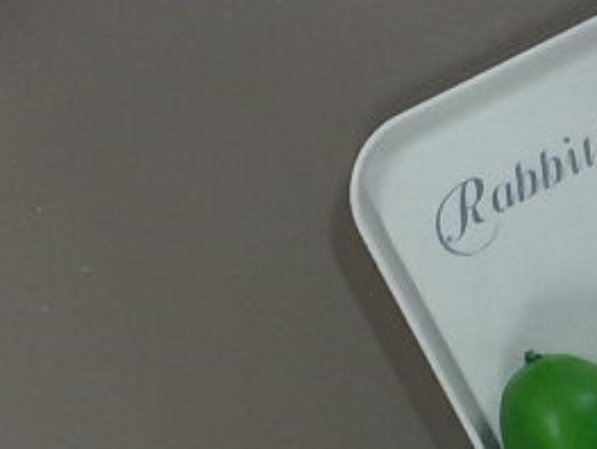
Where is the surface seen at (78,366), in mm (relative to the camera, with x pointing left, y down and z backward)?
(85, 55, -405)

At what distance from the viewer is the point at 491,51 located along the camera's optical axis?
1.444 ft

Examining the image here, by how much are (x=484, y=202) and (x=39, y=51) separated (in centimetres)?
18.7

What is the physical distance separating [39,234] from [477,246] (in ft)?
0.569

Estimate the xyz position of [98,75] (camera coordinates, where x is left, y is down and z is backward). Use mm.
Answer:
(79, -59, -414)

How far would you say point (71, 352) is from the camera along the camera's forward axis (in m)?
0.405

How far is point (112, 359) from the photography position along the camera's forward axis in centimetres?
40.7

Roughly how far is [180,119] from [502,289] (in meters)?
0.144

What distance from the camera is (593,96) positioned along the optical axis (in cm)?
44.3

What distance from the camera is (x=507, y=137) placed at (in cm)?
43.7

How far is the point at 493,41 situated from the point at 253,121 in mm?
104

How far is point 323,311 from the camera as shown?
42.1 cm

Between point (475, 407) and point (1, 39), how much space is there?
23.7 cm

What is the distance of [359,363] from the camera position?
1.385ft

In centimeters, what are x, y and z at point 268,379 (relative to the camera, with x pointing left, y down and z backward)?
(1.2, 6.1, -41.6)

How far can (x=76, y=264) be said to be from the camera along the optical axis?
1.336 feet

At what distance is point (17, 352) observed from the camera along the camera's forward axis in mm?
401

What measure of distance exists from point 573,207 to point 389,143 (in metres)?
0.078
